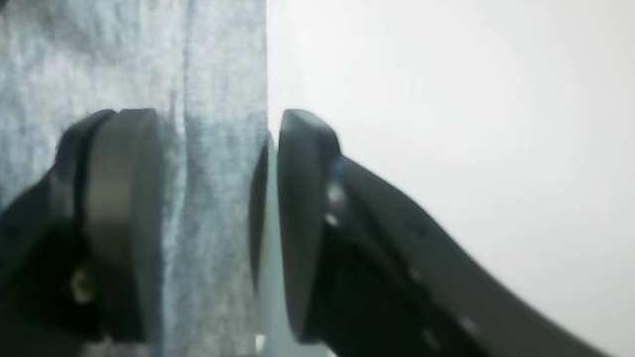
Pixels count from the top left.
Question: The spot at 550,21 — depth? Roughly is fine. Use a full sentence.
Answer: Seen from the camera, the spot at 550,21 lies at a depth of 0.15 metres.

Question: What's the depth to the spot at 487,179? Roughly is fine. Use a full sentence.
Answer: The photo places the spot at 487,179 at a depth of 0.14 metres.

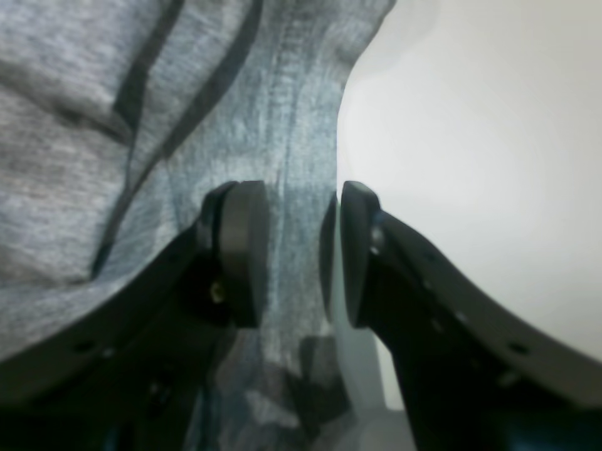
Question: The spot at 210,213 — depth? Roughly is fine. Use a full sentence.
Answer: Seen from the camera, the spot at 210,213 lies at a depth of 0.08 metres.

Question: What's the depth to the spot at 365,423? Roughly is fine. Use a full sentence.
Answer: The photo places the spot at 365,423 at a depth of 0.13 metres.

